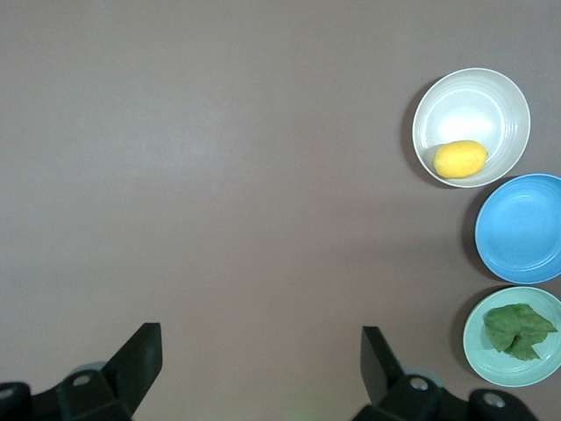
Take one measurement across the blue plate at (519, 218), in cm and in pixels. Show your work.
True size ≈ 19.0 cm
Edge pixels: (518, 177), (518, 282)
Size in pixels = 282 - 177 = 105 px
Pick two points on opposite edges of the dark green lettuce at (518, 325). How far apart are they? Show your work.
True size ≈ 9.6 cm
Edge pixels: (502, 351), (530, 307)
Size in pixels = sqrt((530 - 502)^2 + (351 - 307)^2) = 52 px
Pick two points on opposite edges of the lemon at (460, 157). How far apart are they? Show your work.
True size ≈ 6.0 cm
Edge pixels: (460, 140), (460, 177)
Size in pixels = 177 - 140 = 37 px
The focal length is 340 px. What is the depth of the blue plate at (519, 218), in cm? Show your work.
Depth = focal length * true size / size in pixels = 340 * 19.0 / 105 = 61.5 cm
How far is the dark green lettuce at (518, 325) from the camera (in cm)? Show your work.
Depth = focal length * true size / size in pixels = 340 * 9.6 / 52 = 62.8 cm
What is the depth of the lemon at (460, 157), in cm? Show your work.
Depth = focal length * true size / size in pixels = 340 * 6.0 / 37 = 55.1 cm
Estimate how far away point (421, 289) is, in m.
0.638
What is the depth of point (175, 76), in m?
0.591
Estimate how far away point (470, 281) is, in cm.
63.4
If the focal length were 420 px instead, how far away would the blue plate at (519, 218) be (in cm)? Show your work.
Depth = focal length * true size / size in pixels = 420 * 19.0 / 105 = 76.0 cm
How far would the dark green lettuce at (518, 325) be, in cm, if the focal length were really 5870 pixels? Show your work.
Depth = focal length * true size / size in pixels = 5870 * 9.6 / 52 = 1083.7 cm
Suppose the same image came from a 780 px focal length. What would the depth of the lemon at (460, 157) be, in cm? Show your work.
Depth = focal length * true size / size in pixels = 780 * 6.0 / 37 = 126.5 cm
